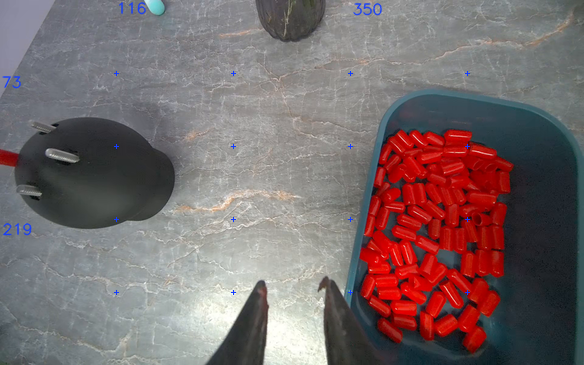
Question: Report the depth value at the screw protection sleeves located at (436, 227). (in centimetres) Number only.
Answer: 22.1

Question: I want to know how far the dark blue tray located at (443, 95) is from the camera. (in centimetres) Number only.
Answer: 19.8

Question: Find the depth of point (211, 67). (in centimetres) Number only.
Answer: 32.5

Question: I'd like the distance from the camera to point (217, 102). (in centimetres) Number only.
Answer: 30.8

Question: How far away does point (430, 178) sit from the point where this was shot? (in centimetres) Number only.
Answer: 22.8

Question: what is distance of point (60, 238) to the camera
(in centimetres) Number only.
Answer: 29.7

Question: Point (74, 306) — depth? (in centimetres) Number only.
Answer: 27.2

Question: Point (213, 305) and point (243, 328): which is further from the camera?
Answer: point (213, 305)

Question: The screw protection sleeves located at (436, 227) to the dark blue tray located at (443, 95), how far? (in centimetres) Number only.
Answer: 12.6

